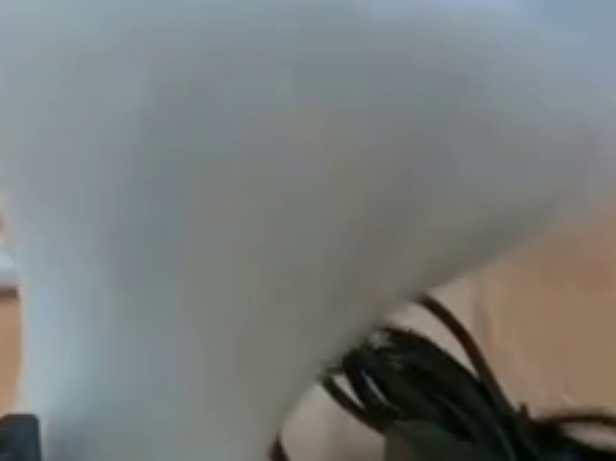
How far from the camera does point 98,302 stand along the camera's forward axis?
0.106 m

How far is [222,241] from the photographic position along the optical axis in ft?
0.325

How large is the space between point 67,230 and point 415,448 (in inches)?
1.77

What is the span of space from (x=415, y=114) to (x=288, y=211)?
0.016m

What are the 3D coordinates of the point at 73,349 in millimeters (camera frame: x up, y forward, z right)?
(-15, 111, -30)

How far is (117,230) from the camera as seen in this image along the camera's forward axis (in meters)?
0.099

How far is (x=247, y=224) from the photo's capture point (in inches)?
3.86

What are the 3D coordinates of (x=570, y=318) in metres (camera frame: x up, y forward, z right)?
(-0.027, 0.291, 0.076)

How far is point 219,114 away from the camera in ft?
0.297

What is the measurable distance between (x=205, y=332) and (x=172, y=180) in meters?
0.022

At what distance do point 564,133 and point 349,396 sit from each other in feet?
0.557

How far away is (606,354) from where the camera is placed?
0.912ft

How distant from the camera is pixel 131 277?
0.102m

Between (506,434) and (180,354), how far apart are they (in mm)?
134

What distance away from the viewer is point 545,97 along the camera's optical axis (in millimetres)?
93

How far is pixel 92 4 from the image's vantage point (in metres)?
0.086

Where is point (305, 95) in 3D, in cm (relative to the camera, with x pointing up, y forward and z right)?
(1.3, 9.0, -0.1)

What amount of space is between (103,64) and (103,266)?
25 millimetres
